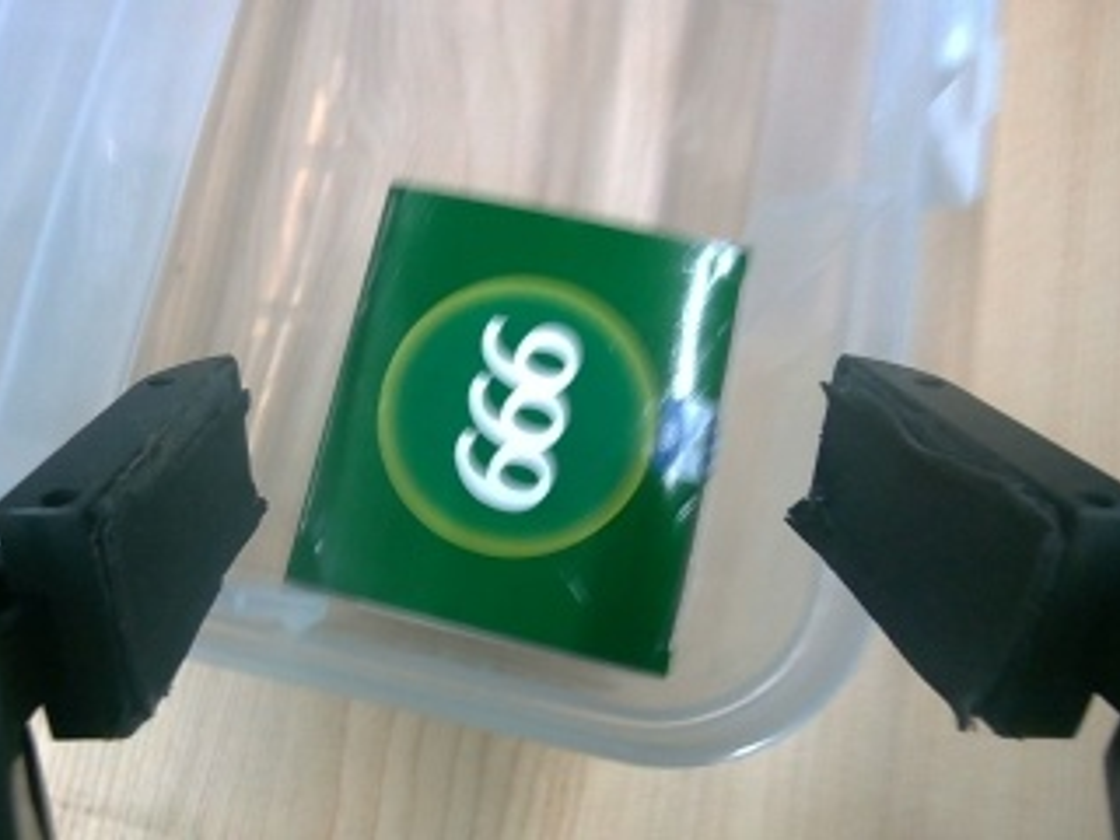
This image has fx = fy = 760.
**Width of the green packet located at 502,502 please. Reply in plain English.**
Width-wise, the green packet located at 502,502 comes in at 74 millimeters.

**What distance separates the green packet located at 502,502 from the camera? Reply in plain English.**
Seen from the camera, the green packet located at 502,502 lies at a depth of 149 millimeters.

